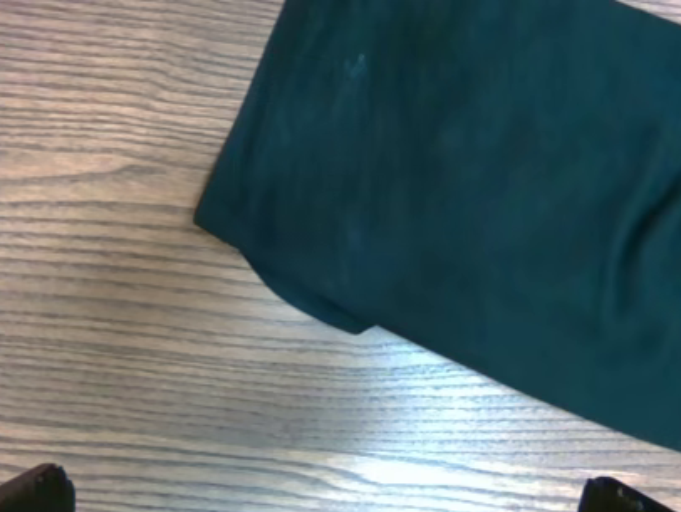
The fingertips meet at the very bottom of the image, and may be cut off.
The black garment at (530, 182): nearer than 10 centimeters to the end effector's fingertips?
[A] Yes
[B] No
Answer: [B] No
